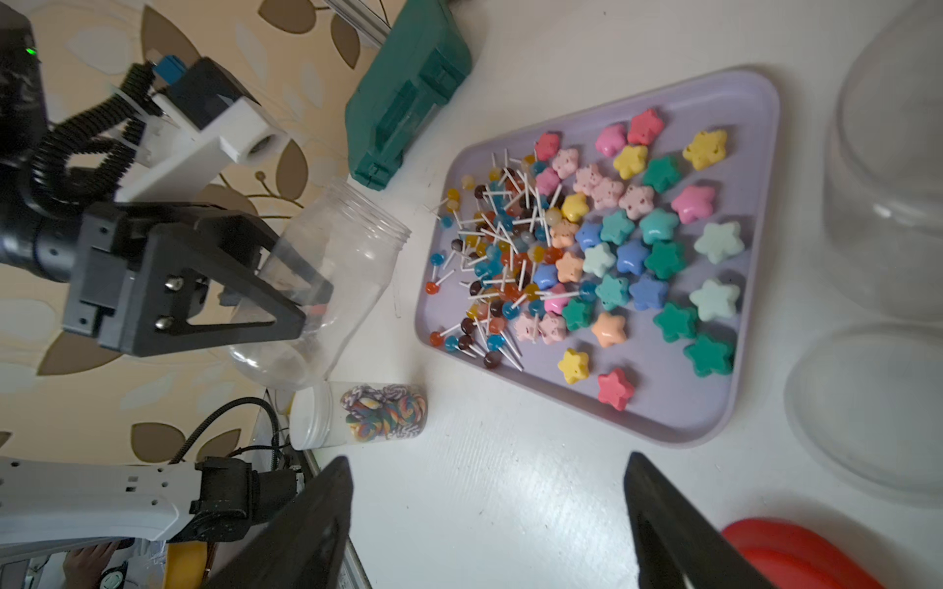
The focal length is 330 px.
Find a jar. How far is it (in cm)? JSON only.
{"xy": [348, 240], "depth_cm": 22.8}
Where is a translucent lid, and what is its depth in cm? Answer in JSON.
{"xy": [866, 383], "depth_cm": 15.1}
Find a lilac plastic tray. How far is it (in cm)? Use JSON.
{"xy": [679, 410], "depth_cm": 19.8}
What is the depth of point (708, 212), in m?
0.203
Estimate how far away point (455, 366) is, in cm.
34.1
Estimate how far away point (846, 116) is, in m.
0.094
